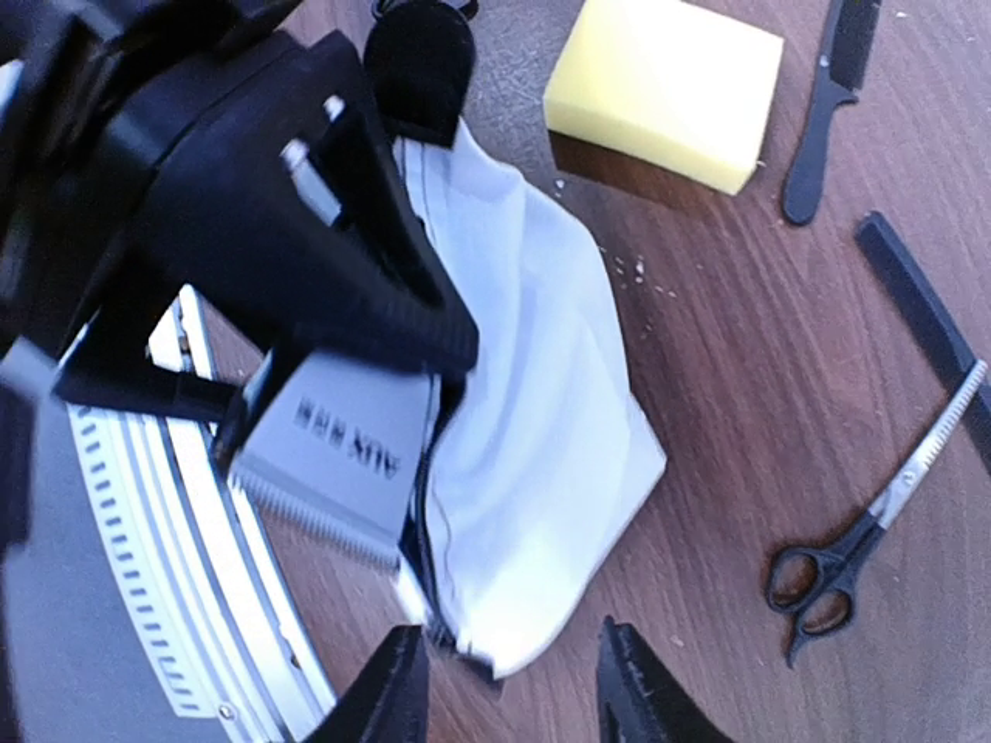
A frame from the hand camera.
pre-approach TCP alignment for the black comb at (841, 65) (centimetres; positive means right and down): [16.4, -14.7]
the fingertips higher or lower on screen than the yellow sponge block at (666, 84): lower
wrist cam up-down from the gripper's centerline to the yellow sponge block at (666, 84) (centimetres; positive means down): -11.7
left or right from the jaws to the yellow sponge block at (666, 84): right
